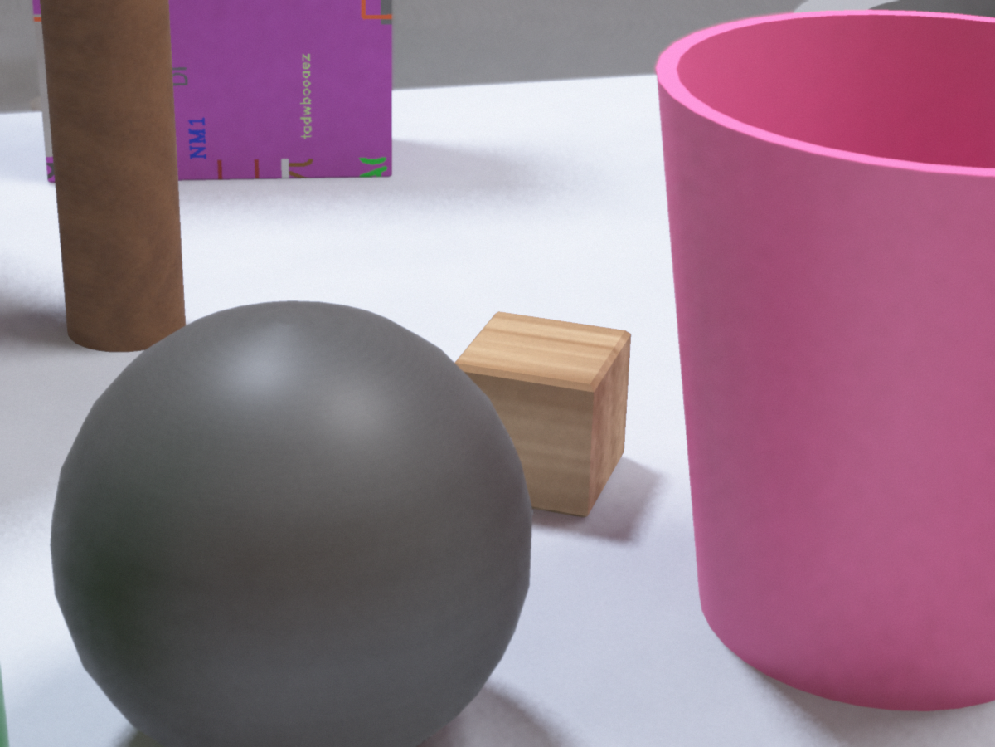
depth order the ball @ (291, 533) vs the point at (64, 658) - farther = The point at (64, 658)
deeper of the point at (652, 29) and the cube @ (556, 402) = The point at (652, 29)
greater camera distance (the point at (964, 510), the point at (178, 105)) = The point at (178, 105)
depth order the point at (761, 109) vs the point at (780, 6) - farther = The point at (780, 6)
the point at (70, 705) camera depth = 277 mm
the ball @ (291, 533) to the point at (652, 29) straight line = 2924 mm
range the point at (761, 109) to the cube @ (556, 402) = 62 mm
